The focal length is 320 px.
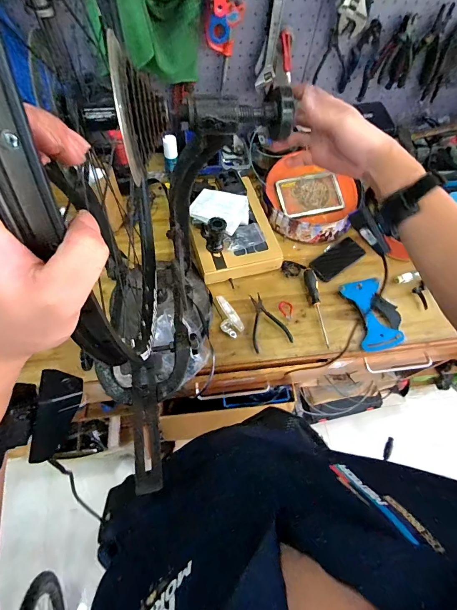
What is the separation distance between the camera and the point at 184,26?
741 mm

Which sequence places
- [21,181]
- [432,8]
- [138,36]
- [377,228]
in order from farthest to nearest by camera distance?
[432,8]
[138,36]
[377,228]
[21,181]

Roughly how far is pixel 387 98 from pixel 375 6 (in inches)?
9.92

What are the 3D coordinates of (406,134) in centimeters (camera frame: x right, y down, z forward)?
(58.1, -55.5, 103.3)

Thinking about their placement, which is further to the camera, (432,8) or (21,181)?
(432,8)

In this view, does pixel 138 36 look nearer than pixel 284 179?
Yes

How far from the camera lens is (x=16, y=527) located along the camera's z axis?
116.4 cm

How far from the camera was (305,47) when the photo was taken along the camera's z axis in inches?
34.69

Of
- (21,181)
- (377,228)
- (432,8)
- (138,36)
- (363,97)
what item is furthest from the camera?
(363,97)

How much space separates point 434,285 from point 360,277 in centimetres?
57.1

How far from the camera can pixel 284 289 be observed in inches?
35.02

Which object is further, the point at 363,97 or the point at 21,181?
the point at 363,97

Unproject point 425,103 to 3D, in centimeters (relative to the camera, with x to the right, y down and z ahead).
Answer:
(66.0, -67.5, 106.1)

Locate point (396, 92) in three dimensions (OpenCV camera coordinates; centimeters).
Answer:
(54.0, -68.1, 101.7)

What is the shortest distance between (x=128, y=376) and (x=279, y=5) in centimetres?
91.4

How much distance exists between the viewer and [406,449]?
4.647ft

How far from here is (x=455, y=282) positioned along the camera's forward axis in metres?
0.340

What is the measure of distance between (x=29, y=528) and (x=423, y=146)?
1.998m

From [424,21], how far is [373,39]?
0.135 m

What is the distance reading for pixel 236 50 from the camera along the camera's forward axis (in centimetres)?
86.4

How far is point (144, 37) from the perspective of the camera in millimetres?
726

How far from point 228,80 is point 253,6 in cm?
16.9

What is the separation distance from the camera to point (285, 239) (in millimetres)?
967
